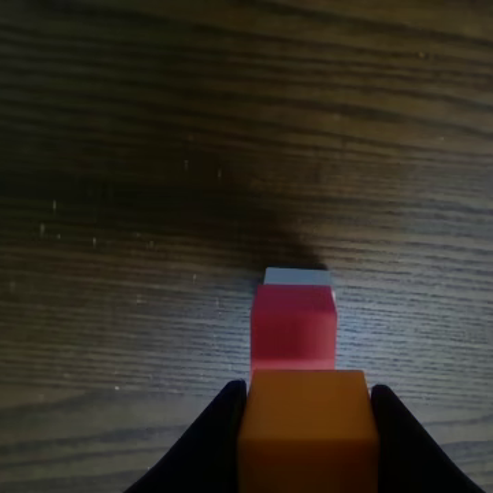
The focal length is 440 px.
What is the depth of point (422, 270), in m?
0.184
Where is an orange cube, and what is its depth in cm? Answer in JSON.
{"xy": [307, 432], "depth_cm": 8.0}
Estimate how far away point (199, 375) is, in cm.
19.2
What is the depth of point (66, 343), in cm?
18.6
